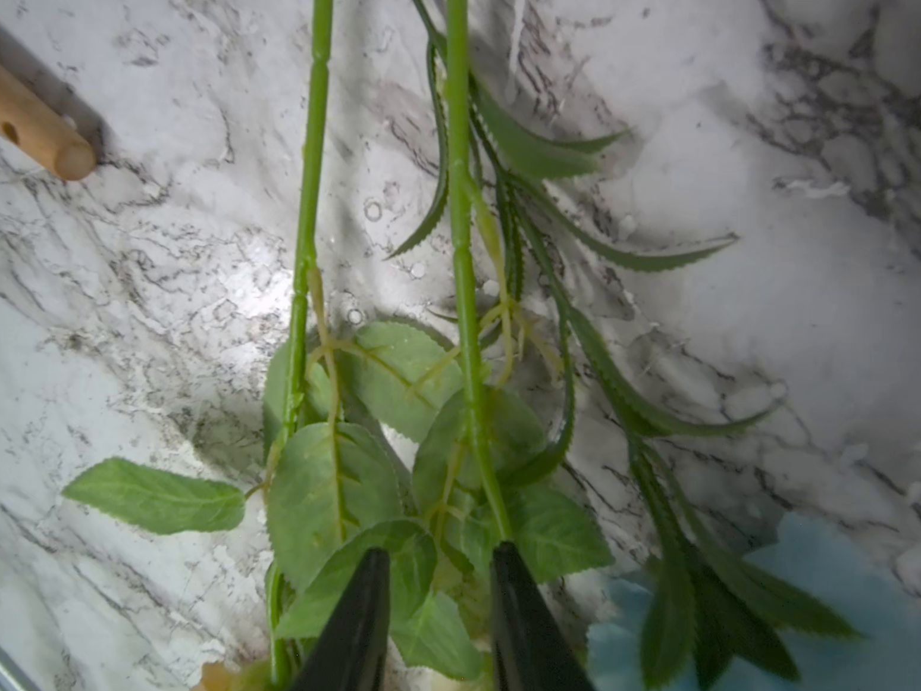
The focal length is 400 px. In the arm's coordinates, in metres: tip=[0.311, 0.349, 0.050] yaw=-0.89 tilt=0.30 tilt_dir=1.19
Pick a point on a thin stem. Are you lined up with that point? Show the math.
Thin stem: at (464, 182)
Where the gripper would land: (451, 520)
Error right in the picture ≈ 0.002 m
Error up in the picture ≈ 0.086 m
Picture right, in the arm's axes = (cos(yaw), sin(yaw)) = (cos(-0.89), sin(-0.89)) = (0.629, -0.777)
Picture up, in the arm's axes = (-sin(yaw), cos(yaw)) = (0.777, 0.629)
Move = error right × picture right + error up × picture up = 0.002 × (0.629, -0.777) + 0.086 × (0.777, 0.629) = (0.068, 0.053) m
New position = tip + move = (0.311, 0.349) + (0.068, 0.053) = (0.379, 0.402) m
Distance to move = √(0.068² + 0.053²) = 0.086 m
Lined up (within 0.02 m)? 0.086 ≥ 0.02, so no
